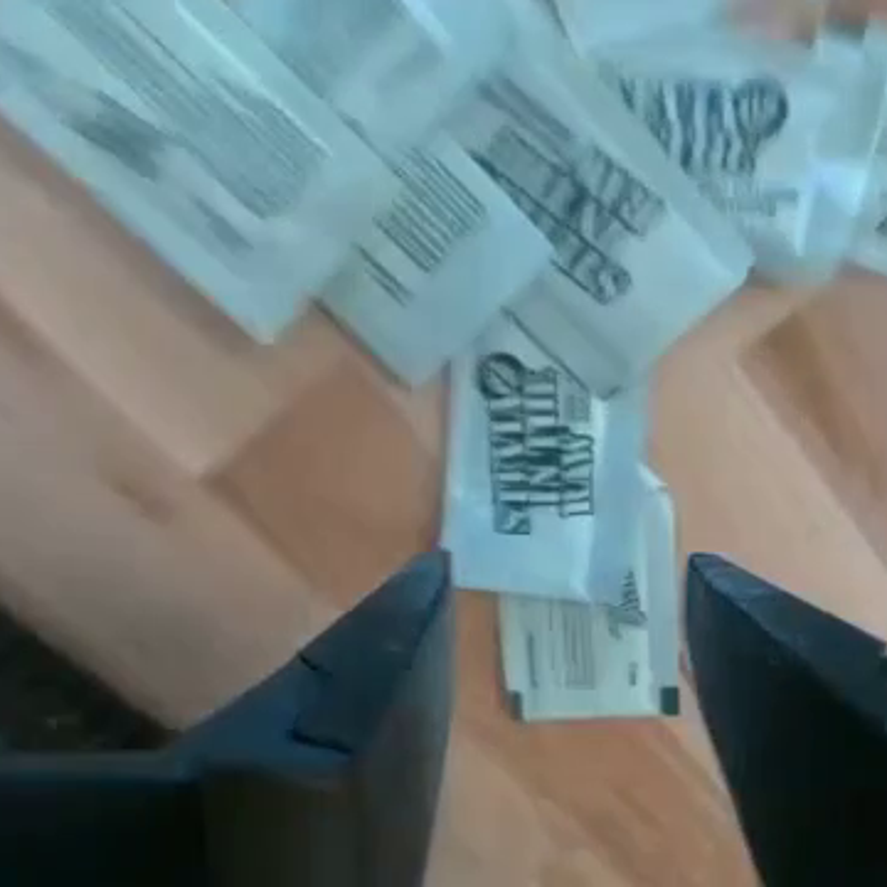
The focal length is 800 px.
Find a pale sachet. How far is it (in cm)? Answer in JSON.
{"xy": [543, 442], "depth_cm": 14.3}
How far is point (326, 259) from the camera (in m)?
0.13
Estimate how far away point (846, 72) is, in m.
0.12
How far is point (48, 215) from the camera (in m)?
0.13
